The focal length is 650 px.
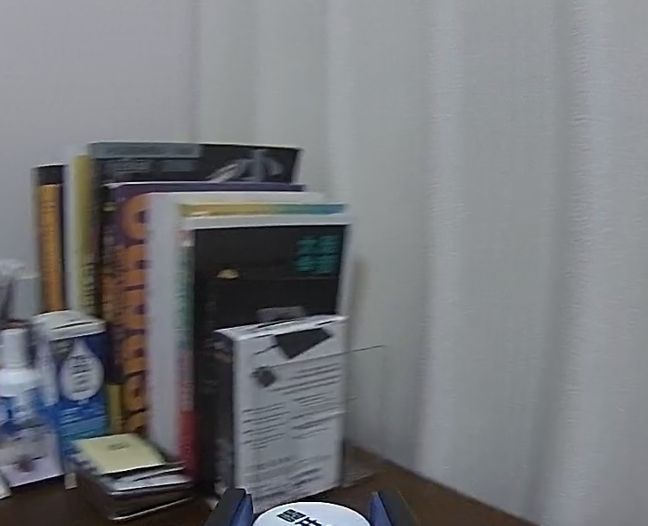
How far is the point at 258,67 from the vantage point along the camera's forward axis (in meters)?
0.74

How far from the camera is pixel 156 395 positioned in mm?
553

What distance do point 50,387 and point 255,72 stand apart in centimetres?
42.7

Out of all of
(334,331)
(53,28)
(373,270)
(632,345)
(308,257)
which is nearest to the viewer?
(632,345)

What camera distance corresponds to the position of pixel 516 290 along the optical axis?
1.705 ft

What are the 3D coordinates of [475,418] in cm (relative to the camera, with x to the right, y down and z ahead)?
(12.9, 13.1, 54.9)

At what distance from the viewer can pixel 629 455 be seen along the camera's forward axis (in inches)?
17.73

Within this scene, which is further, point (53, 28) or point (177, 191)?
point (53, 28)

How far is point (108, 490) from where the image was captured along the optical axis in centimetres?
46.3

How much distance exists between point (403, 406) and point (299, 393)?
0.14 meters

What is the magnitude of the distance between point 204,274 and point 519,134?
10.54 inches

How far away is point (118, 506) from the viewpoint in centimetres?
46.2

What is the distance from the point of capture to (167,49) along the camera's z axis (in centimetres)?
83.6

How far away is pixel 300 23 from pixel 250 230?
0.28 metres

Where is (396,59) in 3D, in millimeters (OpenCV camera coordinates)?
(65, -187, 594)

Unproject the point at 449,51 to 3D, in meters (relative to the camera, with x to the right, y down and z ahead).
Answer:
(0.104, -0.178, 0.537)

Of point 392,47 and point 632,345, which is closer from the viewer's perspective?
point 632,345

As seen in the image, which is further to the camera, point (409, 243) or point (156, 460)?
point (409, 243)

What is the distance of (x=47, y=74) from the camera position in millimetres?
747

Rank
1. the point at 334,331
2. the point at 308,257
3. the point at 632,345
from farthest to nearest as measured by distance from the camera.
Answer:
the point at 308,257 → the point at 334,331 → the point at 632,345

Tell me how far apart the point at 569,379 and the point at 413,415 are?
0.16m

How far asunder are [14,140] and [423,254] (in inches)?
19.54

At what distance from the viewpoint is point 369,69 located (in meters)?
0.61
